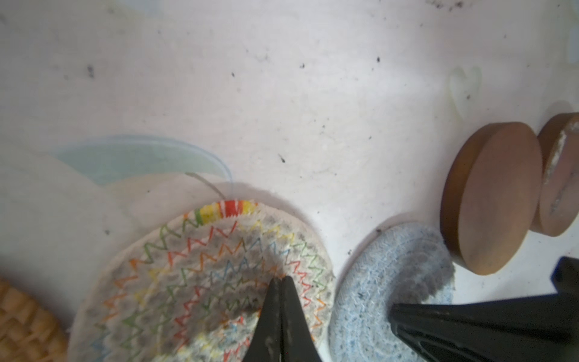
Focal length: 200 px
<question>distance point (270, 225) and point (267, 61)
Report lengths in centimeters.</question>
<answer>6.5</answer>
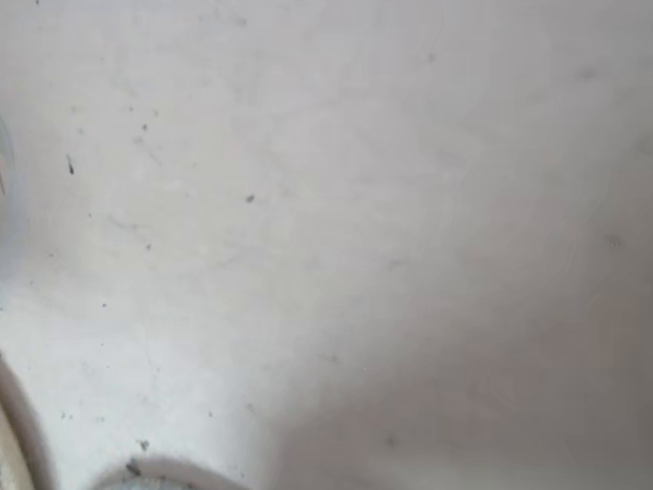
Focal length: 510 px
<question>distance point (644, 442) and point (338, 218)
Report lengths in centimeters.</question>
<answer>4.9</answer>
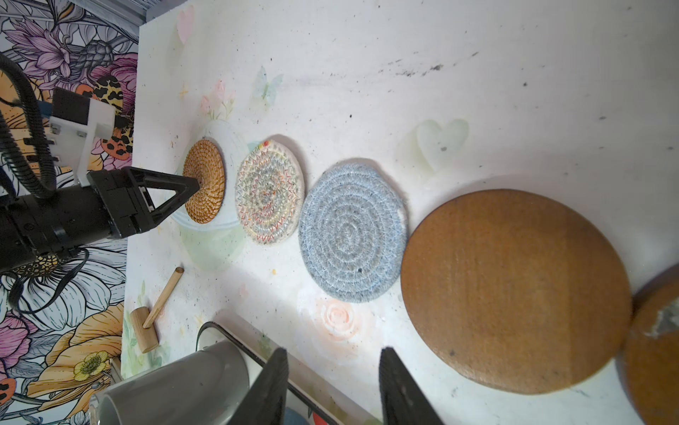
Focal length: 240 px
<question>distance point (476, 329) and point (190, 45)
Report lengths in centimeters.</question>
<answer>47.5</answer>
